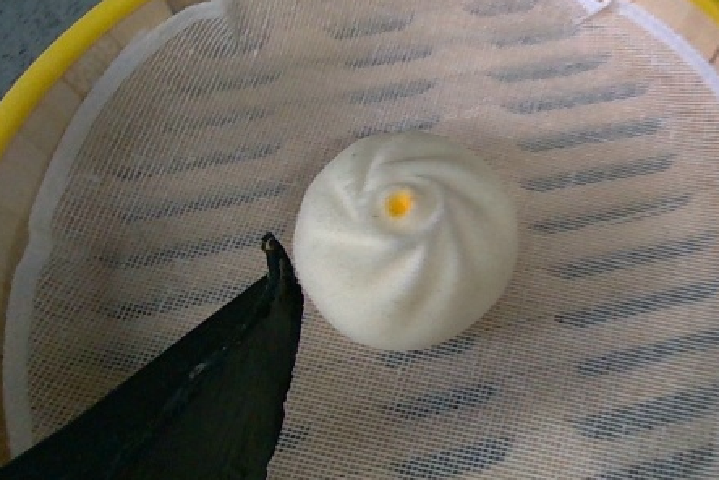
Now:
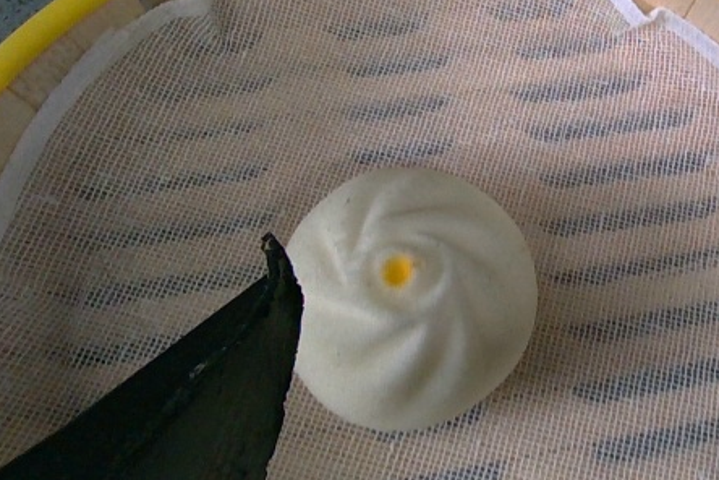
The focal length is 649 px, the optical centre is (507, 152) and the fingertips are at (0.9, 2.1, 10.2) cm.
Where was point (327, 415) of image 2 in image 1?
[343, 343]
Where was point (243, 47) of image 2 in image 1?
[254, 47]
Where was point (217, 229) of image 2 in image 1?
[239, 199]
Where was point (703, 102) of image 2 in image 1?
[655, 75]
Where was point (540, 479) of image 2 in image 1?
[529, 391]
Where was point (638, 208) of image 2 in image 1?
[604, 165]
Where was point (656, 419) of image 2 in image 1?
[628, 338]
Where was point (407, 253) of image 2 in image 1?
[406, 189]
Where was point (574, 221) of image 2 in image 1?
[548, 178]
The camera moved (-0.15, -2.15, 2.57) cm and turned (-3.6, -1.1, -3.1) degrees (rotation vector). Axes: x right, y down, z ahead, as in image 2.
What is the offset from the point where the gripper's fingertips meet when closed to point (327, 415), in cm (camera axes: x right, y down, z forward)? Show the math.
Match in image 1: (343, 343)
Lens distortion: small
With the camera's turn undone = (343, 343) rotated by (3.6, 1.1, 3.1) degrees = (350, 290)
Shift in y = 290 − 415 = -125 px
Pixels from centre = 290 − 152 = 138 px
Depth = (focal length × move down − pixels from centre × move ahead) / shift = (649 × (-2.15) − 138 × 2.57) / (-125) = (-1395.35 − 354.66) / (-125) = -1750.01 / (-125) = 14.0 cm
Right of the camera = (x − centre x) × depth / focal length = (327 − 507) × 14.0 / 649 = -3.9 cm
Down from the camera = (y − centre y) × depth / focal length = (415 − 152) × 14.0 / 649 = 5.7 cm
From the fingertips = (right, down, depth) − fingertips = (-3.9, 5.7, 14.0) − (0.9, 2.1, 10.2) = (-4.8, 3.6, 3.8) cm
Would closing now pinch that exact spot? no
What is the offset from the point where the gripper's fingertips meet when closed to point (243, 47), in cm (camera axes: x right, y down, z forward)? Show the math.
Match in image 1: (254, 47)
Lens distortion: small
With the camera's turn undone = (254, 47) rotated by (3.6, 1.1, 3.1) degrees = (272, -8)
Shift in y = -8 − 47 = -55 px
Pixels from centre = -8 − 152 = -160 px
Depth = (focal length × move down − pixels from centre × move ahead) / shift = (649 × (-2.15) − (-160) × 2.57) / (-55) = (-1395.35 − (-411.2)) / (-55) = -984.15 / (-55) = 17.9 cm
Right of the camera = (x − centre x) × depth / focal length = (243 − 507) × 17.9 / 649 = -7.3 cm
Down from the camera = (y − centre y) × depth / focal length = (47 − 152) × 17.9 / 649 = -2.9 cm
From the fingertips = (right, down, depth) − fingertips = (-7.3, -2.9, 17.9) − (0.9, 2.1, 10.2) = (-8.2, -5.0, 7.7) cm
Would closing now pinch that exact spot? no
